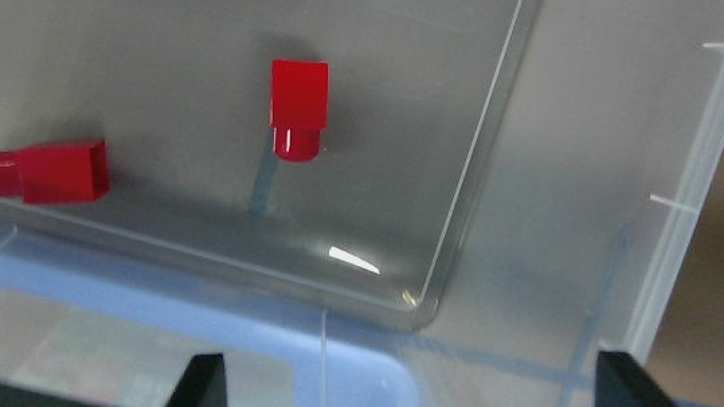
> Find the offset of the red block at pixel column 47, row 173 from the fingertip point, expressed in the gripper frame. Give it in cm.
left by 18.0 cm, up by 2.0 cm, forward by 17.0 cm
